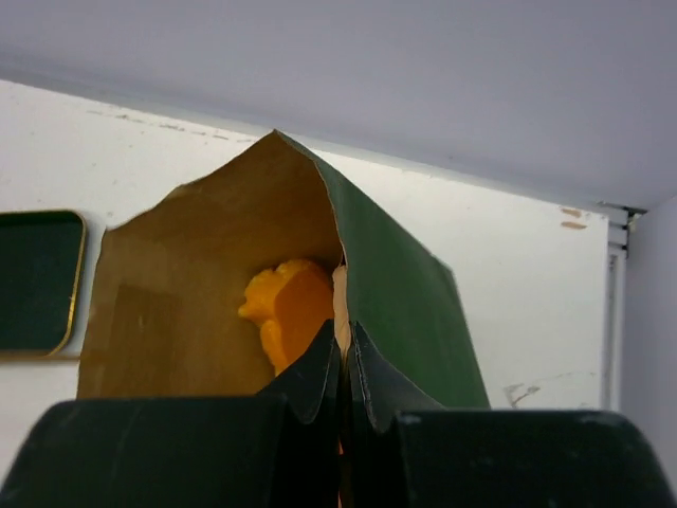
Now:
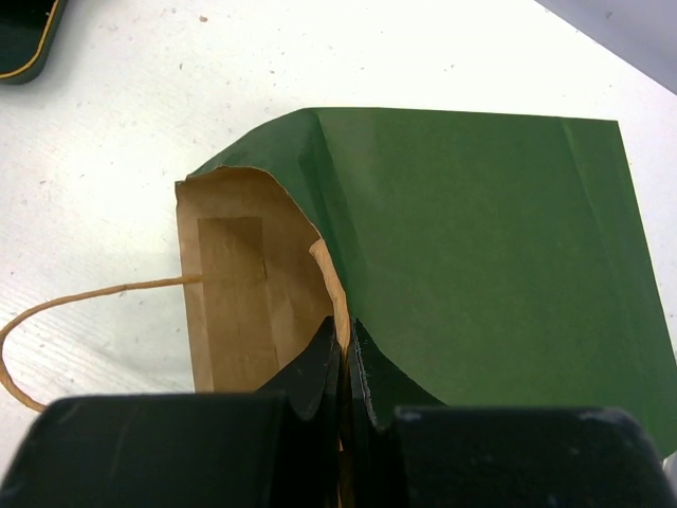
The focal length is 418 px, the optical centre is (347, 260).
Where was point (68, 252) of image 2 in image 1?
hidden
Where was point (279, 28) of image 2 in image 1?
hidden
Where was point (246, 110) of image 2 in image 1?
hidden
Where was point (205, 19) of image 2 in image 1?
hidden
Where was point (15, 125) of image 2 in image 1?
[65, 375]
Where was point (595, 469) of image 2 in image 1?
on the gripper
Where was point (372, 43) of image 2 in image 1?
hidden
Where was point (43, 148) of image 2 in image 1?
hidden
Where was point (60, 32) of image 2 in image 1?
[83, 304]
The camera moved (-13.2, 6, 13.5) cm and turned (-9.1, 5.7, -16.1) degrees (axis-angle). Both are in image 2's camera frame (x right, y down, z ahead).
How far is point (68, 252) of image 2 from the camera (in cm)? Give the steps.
Same point in image 1: hidden, so can't triangulate
Estimated depth ≈ 30.1 cm
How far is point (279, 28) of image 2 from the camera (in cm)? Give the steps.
Same point in image 1: hidden, so can't triangulate
Estimated depth ≈ 35.7 cm
